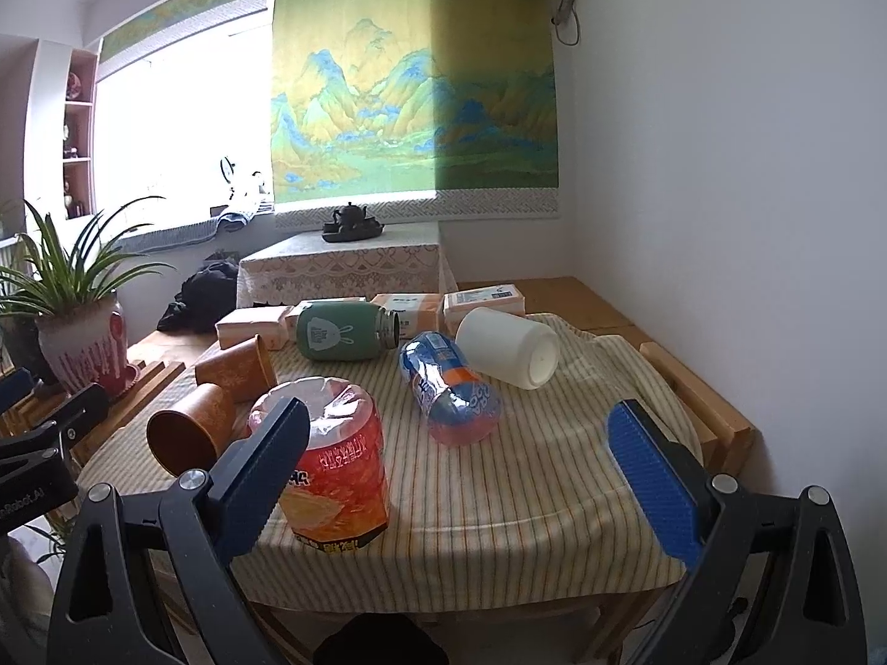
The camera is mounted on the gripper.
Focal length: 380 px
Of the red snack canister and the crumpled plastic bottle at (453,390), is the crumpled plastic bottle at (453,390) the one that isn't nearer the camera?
yes
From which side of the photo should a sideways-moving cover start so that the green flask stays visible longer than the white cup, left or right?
right
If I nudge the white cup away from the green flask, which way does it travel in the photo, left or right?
right
